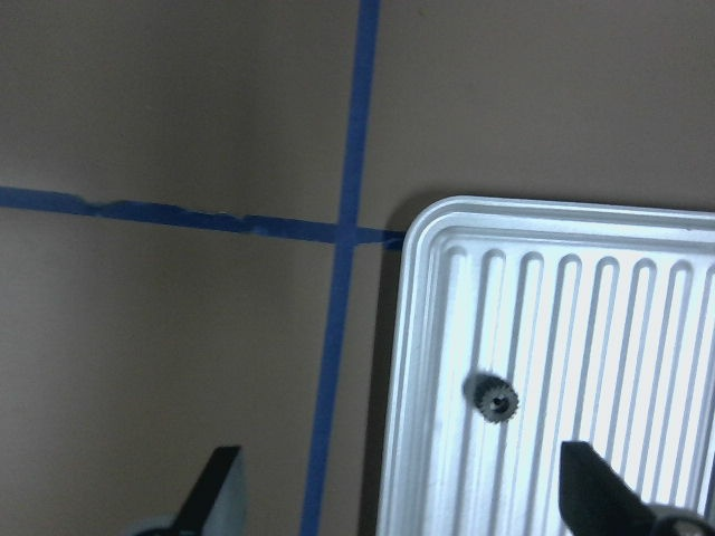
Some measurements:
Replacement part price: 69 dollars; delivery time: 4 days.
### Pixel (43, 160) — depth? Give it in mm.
Around 252 millimeters

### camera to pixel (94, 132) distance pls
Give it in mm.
Around 252 millimeters

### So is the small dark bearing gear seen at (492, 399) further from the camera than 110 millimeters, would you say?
Yes

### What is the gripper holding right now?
The gripper isn't holding anything.

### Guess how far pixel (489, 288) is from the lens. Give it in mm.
Around 267 millimeters

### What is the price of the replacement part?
The replacement part costs 69 dollars.

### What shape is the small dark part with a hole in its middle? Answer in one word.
Round

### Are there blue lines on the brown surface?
Yes, blue lines cross on the brown surface.

